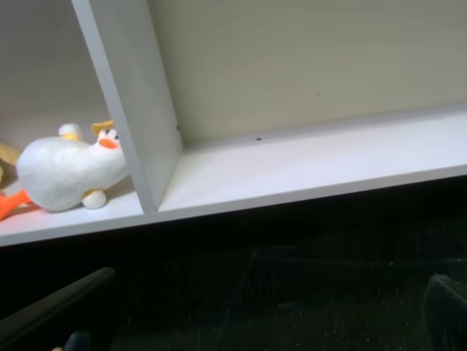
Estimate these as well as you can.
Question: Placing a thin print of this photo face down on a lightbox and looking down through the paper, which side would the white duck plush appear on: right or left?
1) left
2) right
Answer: 2

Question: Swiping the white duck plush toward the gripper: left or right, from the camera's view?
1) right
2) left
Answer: 1

